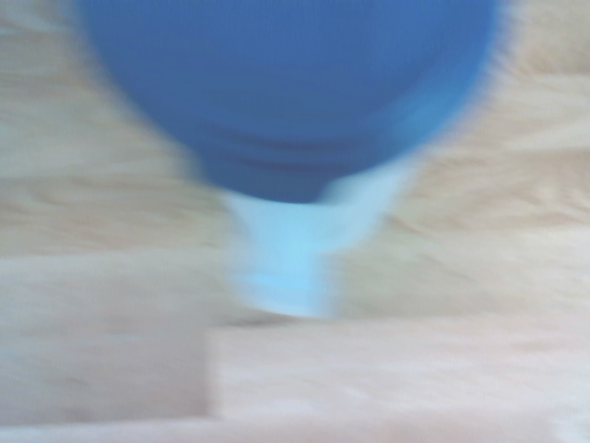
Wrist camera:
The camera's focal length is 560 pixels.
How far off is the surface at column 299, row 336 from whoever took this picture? 34cm
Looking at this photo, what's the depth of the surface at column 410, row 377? 34cm
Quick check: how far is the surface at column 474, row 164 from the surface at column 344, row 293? 12cm
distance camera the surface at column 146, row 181 36cm
